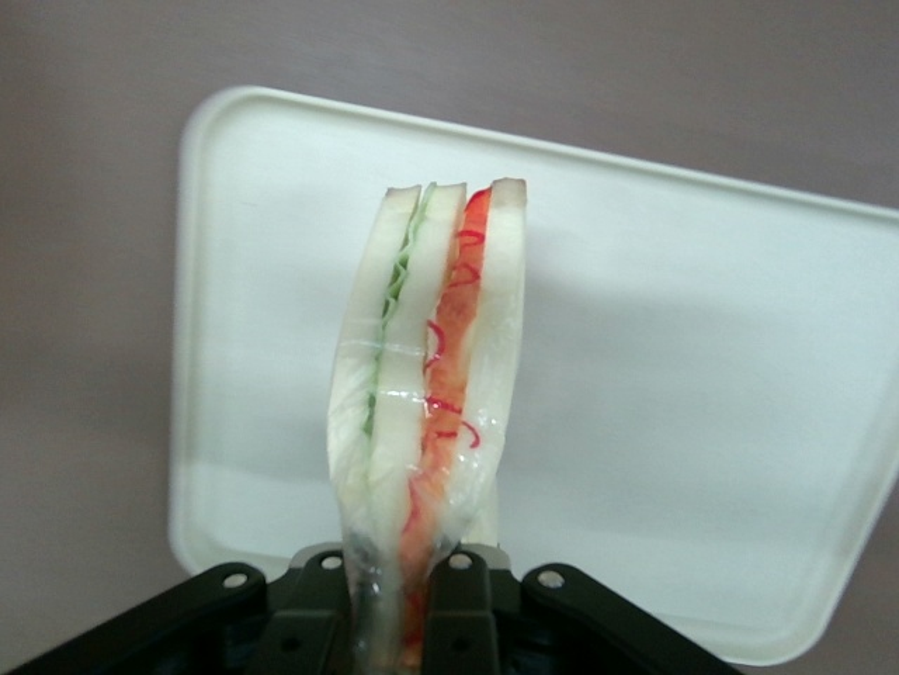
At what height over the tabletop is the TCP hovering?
The tips are 125 mm up.
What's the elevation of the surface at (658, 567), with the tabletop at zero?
It's 0 mm up.
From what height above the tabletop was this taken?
It's 268 mm up.
